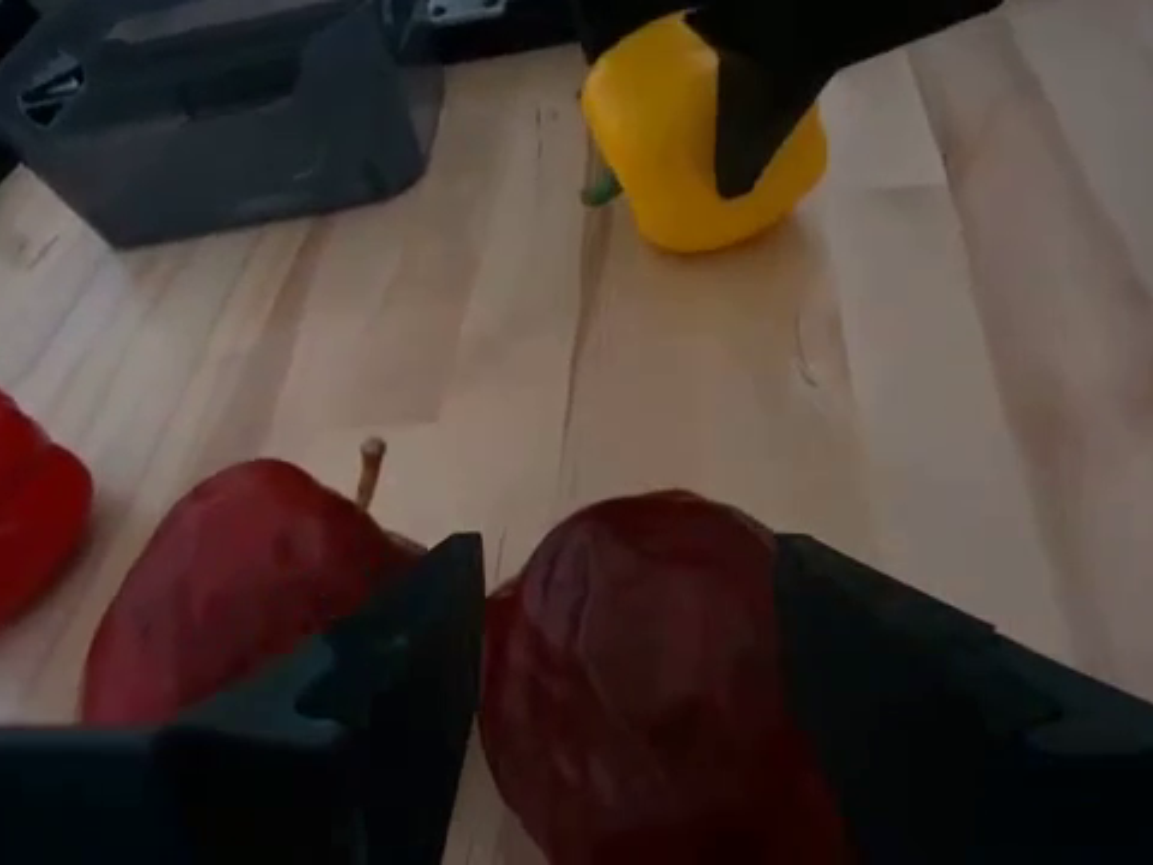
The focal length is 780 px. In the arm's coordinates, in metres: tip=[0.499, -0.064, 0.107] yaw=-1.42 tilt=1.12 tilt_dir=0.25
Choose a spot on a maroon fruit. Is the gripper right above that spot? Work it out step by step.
Maroon fruit: pixel (649, 673)
Where the gripper would land: (662, 669)
Gap right in the image: about -0.002 m
Gap up in the image: about 0.000 m
Image right, in the arm's axes = (cos(yaw), sin(yaw)) = (cos(-1.42), sin(-1.42)) = (0.150, -0.989)
Image up, in the arm's axes = (-sin(yaw), cos(yaw)) = (0.989, 0.150)
Move = gap right * image right + gap up * image up = -0.002 * (0.150, -0.989) + 0.000 * (0.989, 0.150) = (0.000, 0.002) m
Goal = tip + move = (0.499, -0.064) + (0.000, 0.002) = (0.499, -0.062) m
Length of the move = sqrt(0.000^2 + 0.002^2) = 0.002 m
Lined up (within 0.02 m)? 0.002 < 0.02, so yes
